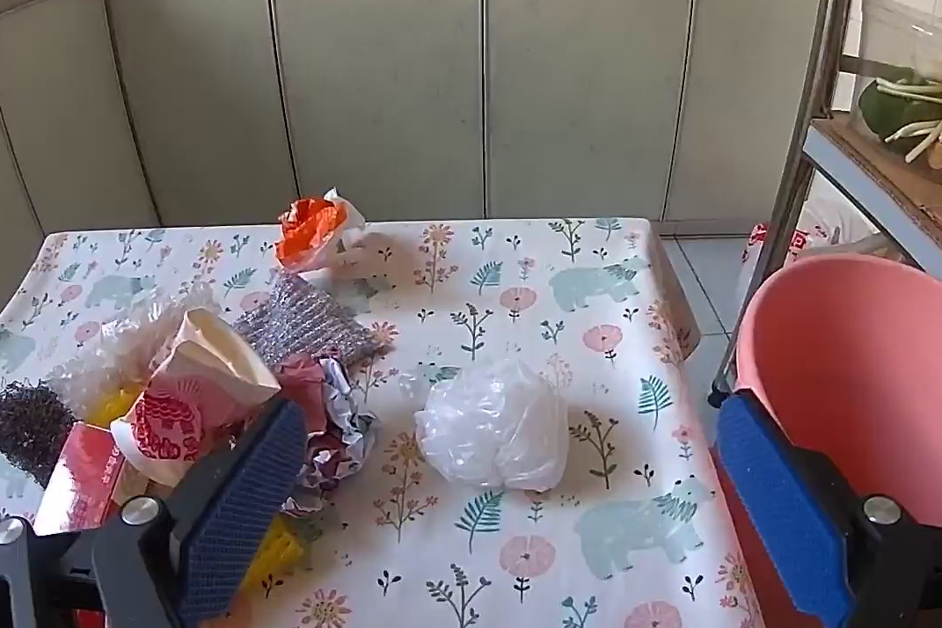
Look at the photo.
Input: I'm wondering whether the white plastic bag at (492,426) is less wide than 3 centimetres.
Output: No
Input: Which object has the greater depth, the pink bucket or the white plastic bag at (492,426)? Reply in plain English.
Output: the pink bucket
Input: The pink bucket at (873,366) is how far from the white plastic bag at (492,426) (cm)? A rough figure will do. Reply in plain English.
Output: Looks like 30 centimetres.
